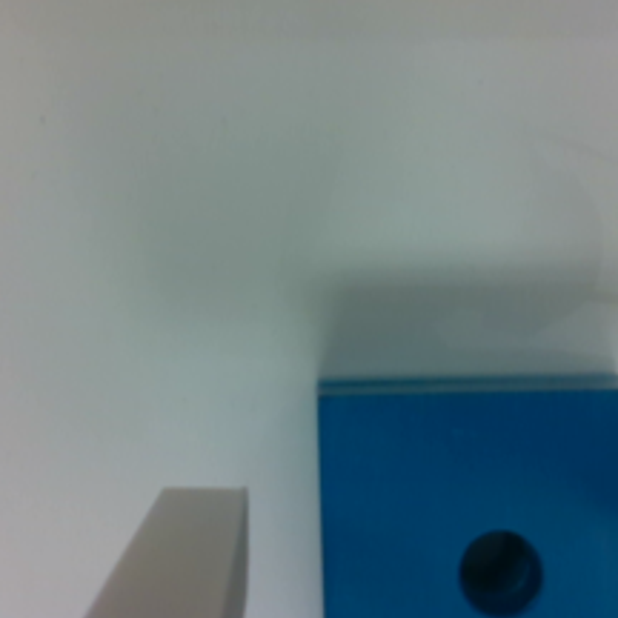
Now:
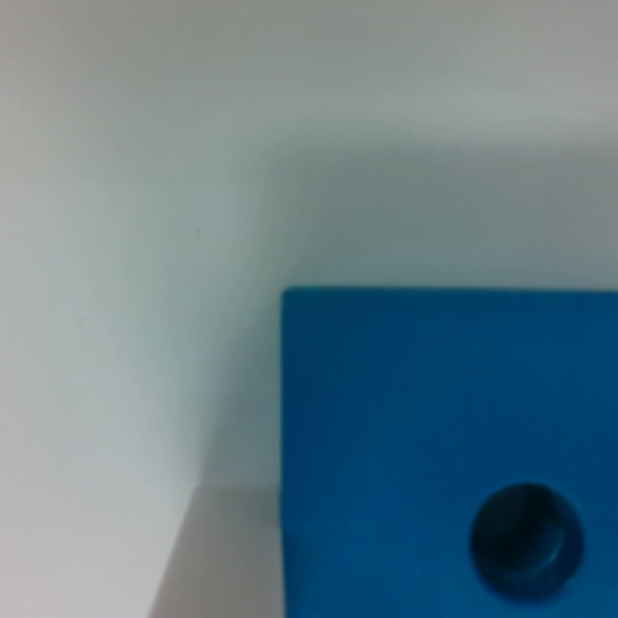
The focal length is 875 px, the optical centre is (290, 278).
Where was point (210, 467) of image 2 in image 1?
[267, 514]
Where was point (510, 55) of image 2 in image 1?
[492, 204]
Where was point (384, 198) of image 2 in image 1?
[398, 310]
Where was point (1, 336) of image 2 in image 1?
[111, 414]
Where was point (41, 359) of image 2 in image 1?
[141, 431]
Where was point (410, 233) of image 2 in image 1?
[417, 336]
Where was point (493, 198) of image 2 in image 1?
[480, 311]
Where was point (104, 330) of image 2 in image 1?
[187, 410]
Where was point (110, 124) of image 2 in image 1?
[192, 256]
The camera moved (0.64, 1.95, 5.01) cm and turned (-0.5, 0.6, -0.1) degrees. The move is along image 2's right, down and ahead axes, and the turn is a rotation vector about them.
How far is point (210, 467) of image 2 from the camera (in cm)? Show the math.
In image 1: (267, 514)
Lens distortion: small
With the camera's turn undone = (267, 514) rotated by (0.5, -0.6, 0.1) degrees = (257, 506)
Parallax in x = 257 - 210 = 47 px
Pixels from centre = 257 - 290 = -33 px
Depth = (focal length * move right - pixels from centre * move ahead) / parallax = (875 * 0.64 - (-33) * 5.01) / 47 = (560 - (-165.33)) / 47 = 725.33 / 47 = 15.4 cm
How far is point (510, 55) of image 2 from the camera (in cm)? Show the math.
In image 1: (492, 204)
Lens distortion: small
With the camera's turn undone = (492, 204) rotated by (0.5, -0.6, 0.1) degrees = (483, 197)
Parallax in y = 197 - 55 = 142 px
Pixels from centre = 197 - 278 = -81 px
Depth = (focal length * move down - pixels from centre * move ahead) / parallax = (875 * 1.95 - (-81) * 5.01) / 142 = (1706.25 - (-405.81)) / 142 = 2112.06 / 142 = 14.9 cm
